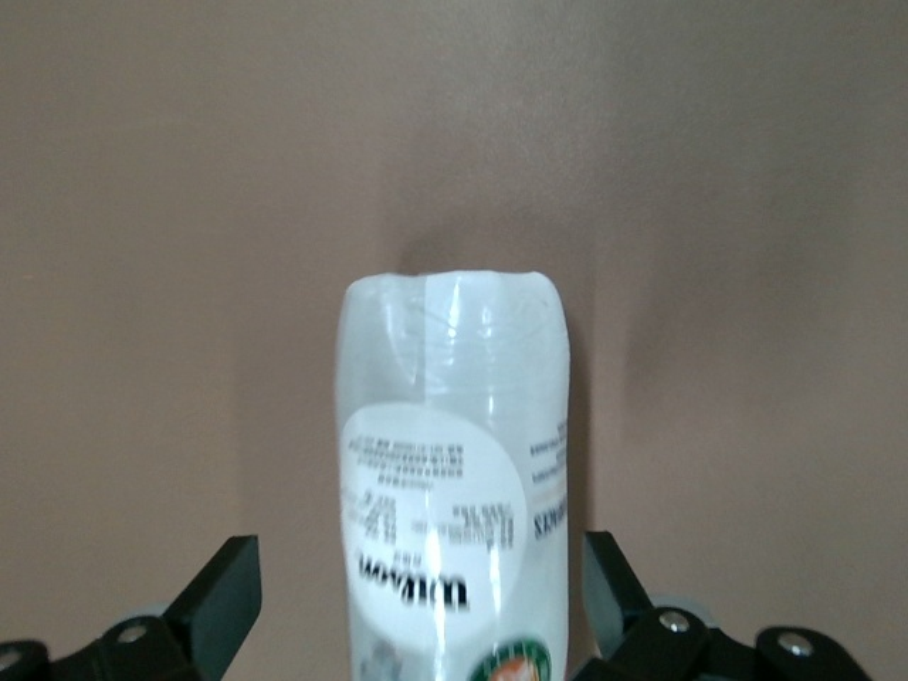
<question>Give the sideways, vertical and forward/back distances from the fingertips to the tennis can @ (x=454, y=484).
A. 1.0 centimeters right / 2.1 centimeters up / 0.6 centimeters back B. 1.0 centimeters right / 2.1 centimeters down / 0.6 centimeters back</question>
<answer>A.</answer>
